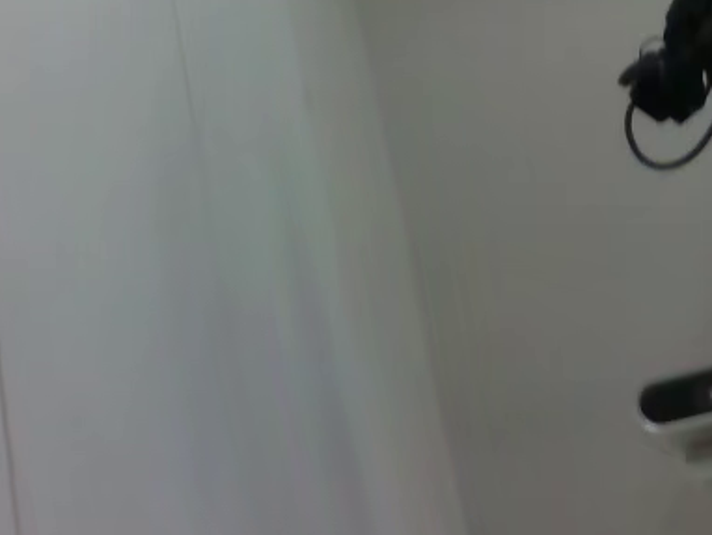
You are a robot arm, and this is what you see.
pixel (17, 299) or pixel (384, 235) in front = pixel (17, 299)
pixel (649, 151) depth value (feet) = 5.7
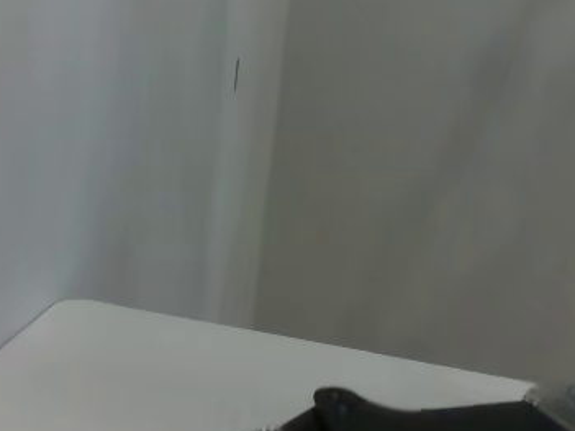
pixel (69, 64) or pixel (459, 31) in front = pixel (69, 64)
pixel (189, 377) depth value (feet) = 2.4
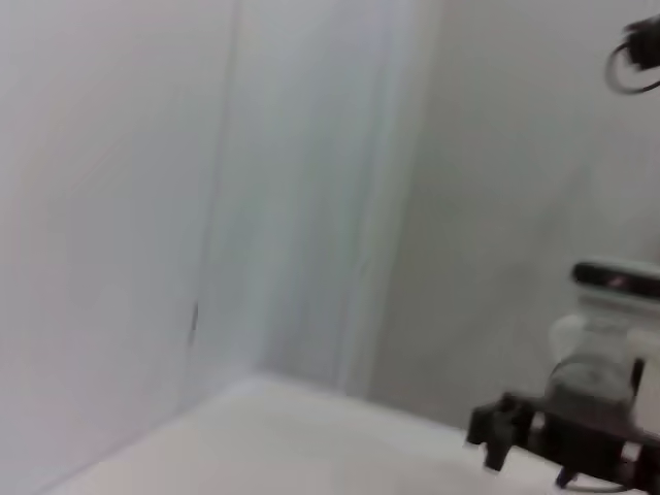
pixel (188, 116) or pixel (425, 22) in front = pixel (188, 116)
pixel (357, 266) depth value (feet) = 4.6
